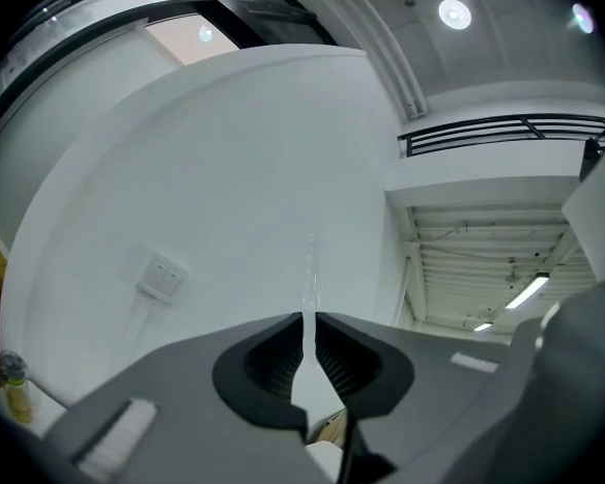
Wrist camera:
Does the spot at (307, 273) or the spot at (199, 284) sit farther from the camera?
The spot at (307, 273) is the more distant one.
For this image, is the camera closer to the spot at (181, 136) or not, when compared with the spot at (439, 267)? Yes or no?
yes
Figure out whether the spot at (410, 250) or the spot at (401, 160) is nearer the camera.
I'd say the spot at (401, 160).
